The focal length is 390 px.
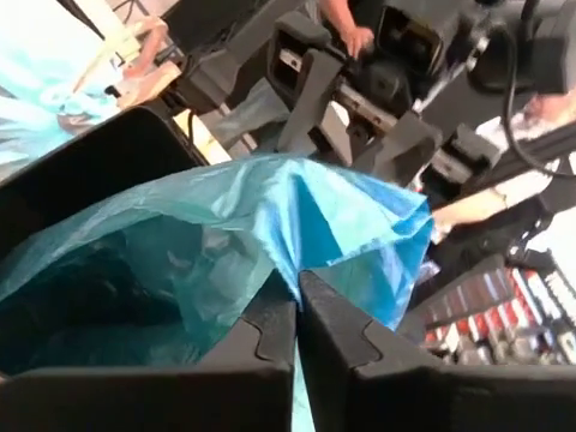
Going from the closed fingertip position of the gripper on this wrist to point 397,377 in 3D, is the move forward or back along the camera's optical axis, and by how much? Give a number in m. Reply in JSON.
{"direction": "back", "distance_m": 0.063}

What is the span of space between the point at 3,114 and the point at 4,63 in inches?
1.57

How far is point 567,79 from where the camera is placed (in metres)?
0.269

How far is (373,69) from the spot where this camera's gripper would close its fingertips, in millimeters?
209

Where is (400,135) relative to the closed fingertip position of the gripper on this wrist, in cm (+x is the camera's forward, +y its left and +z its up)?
(15.1, -7.0, 7.3)

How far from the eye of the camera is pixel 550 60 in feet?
0.869

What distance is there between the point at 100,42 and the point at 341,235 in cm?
35.2

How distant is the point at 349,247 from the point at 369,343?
4.9 centimetres

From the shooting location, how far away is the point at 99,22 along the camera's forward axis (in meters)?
0.596

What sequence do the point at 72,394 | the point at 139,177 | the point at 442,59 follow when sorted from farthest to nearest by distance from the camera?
the point at 139,177
the point at 442,59
the point at 72,394

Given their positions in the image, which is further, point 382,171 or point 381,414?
point 382,171

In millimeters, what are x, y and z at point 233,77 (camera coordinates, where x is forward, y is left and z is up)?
(589, 84, 211)

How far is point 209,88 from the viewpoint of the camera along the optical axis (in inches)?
22.37

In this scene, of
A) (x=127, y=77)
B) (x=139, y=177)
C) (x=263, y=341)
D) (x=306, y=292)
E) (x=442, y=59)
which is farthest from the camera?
(x=127, y=77)

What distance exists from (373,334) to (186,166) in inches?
9.67

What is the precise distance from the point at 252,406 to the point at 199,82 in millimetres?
579

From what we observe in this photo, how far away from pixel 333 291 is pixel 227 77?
1.802 ft

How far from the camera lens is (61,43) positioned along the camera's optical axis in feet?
1.041

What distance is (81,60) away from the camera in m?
0.324

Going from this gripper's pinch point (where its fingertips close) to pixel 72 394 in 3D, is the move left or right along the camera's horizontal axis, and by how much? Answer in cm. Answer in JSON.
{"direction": "left", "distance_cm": 2.2}

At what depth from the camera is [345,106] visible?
290 mm

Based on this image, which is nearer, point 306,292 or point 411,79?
point 306,292

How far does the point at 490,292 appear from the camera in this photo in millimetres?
2569

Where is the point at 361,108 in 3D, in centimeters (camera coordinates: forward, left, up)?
(28.4, -5.2, 7.7)

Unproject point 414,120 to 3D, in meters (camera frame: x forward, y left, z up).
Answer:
(0.259, -0.082, 0.062)

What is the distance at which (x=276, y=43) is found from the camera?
302 mm
